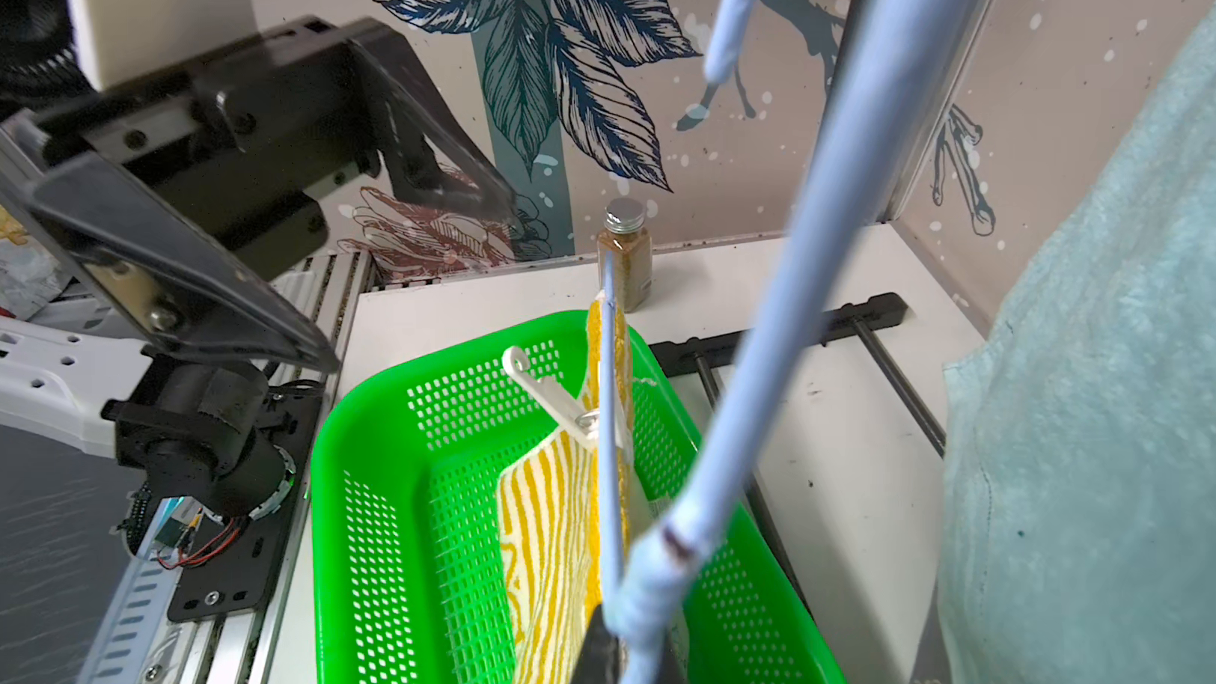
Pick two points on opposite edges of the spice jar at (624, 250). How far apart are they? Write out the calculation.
Physical span ≈ 12.1 cm
Edges: (621, 198), (629, 310)
Span in the image = √((629 - 621)² + (310 - 198)²) = 112 px
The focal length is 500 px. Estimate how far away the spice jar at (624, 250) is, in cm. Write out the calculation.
Depth = focal length × physical span / span in the image = 500 × 12.1 / 112 = 54.0 cm
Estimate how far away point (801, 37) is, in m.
0.580
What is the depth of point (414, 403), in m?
0.432
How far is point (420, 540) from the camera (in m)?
0.425
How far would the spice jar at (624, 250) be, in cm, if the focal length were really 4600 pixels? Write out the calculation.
Depth = focal length × physical span / span in the image = 4600 × 12.1 / 112 = 497.0 cm
